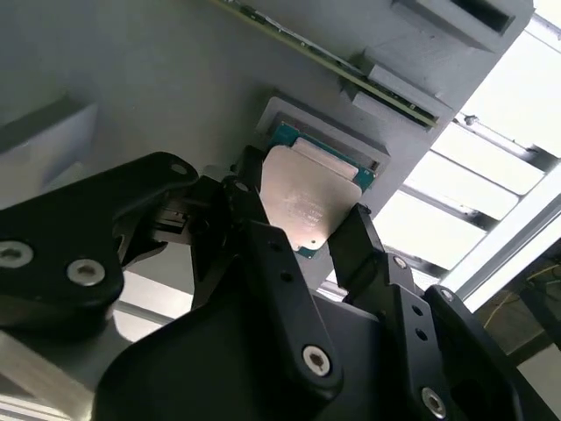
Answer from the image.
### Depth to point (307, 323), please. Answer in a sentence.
The distance between the lens and point (307, 323) is 6.9cm.

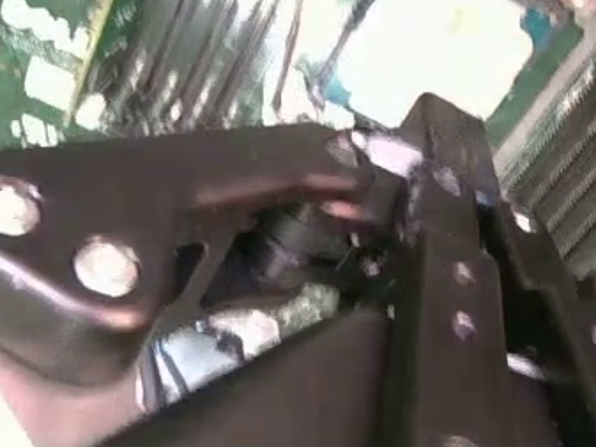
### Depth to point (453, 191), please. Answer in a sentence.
The distance between the lens and point (453, 191) is 11.8cm.

